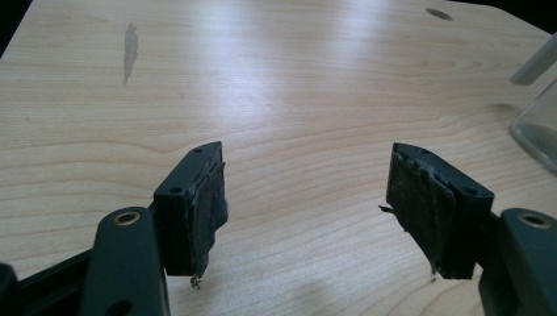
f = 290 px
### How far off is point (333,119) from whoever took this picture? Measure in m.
Looks like 0.208m.

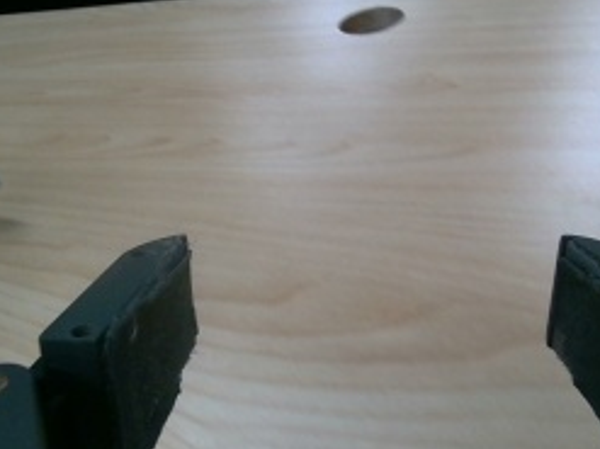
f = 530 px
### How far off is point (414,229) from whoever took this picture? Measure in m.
Looks like 0.223m.

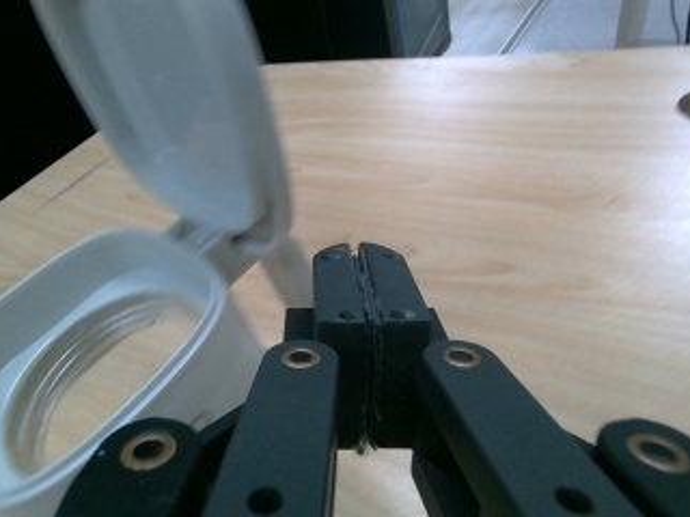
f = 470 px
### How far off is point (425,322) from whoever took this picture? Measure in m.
Looks like 0.080m.

